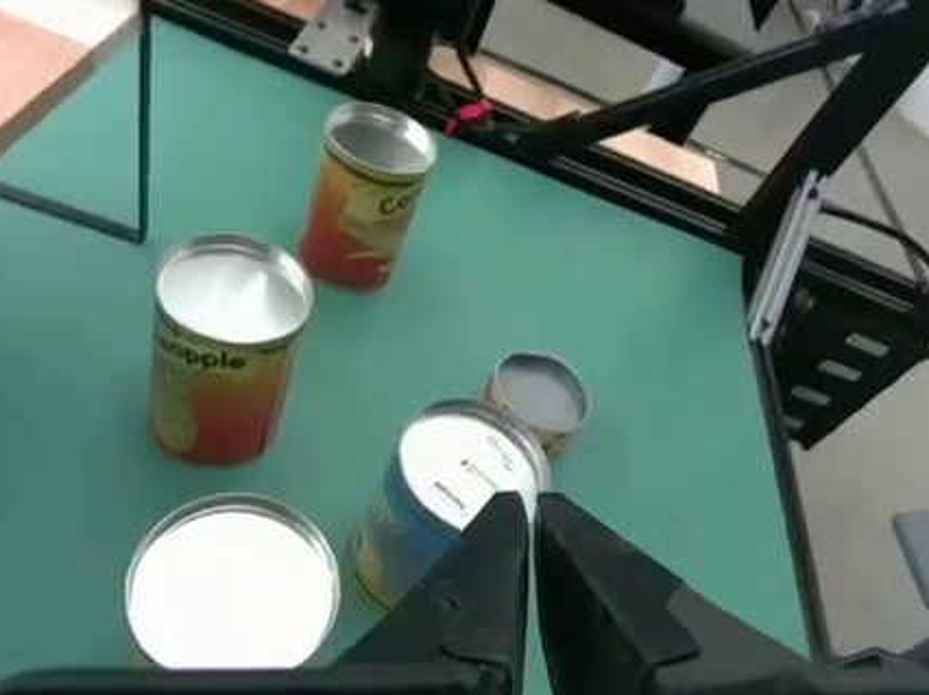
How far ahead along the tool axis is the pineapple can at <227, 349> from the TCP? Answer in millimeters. 183 millimeters.
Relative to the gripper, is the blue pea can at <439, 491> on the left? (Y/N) Y.
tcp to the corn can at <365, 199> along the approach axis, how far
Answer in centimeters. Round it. 33 centimeters.
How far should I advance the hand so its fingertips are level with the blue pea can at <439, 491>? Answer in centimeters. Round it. 16 centimeters.
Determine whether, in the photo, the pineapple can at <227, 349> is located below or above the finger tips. Above.
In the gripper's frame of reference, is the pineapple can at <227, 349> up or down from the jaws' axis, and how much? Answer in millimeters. 25 millimeters down.
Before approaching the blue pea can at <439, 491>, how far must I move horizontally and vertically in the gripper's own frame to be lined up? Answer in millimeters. 22 millimeters to the left / 76 millimeters down.
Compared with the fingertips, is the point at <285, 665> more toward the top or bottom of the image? Bottom.
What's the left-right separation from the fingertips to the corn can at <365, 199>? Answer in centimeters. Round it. 7 centimeters to the left.
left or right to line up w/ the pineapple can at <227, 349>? Left.
